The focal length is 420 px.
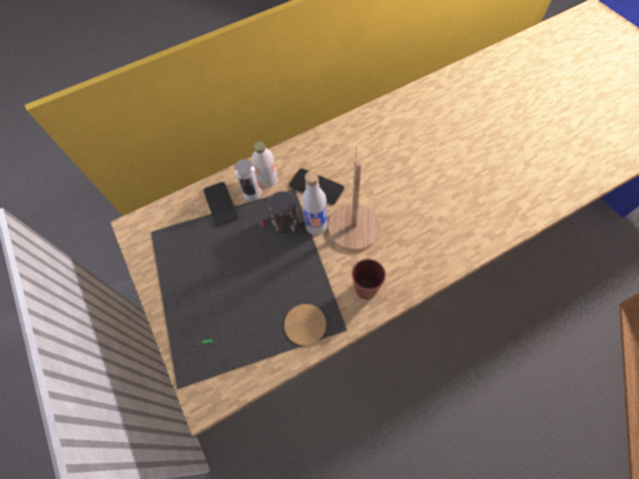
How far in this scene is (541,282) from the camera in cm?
178.8

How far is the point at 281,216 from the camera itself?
107.5 cm

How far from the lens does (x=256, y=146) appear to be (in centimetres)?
111.8

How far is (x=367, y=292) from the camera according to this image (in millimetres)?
1000

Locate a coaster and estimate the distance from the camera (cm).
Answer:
[305, 324], 104.2 cm

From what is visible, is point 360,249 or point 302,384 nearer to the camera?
point 360,249

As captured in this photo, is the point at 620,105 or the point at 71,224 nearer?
the point at 620,105

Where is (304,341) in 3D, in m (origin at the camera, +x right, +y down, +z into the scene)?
(-0.038, 0.250, 1.023)

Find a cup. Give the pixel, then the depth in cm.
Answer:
(367, 277), 108.5 cm

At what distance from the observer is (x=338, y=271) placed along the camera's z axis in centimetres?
111.0

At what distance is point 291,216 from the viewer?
3.581ft

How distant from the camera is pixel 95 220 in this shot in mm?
2027

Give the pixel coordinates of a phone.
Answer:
(220, 204)

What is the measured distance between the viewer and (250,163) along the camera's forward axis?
1116 mm

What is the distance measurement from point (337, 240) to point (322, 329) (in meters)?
0.245

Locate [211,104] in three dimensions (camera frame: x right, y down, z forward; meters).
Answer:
(-0.332, -0.415, 1.286)

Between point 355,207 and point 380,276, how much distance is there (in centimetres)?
18.5

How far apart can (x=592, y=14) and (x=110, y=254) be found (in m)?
2.196

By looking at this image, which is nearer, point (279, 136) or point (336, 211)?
point (336, 211)

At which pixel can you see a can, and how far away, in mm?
(248, 180), 1125 mm

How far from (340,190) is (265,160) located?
0.774 feet
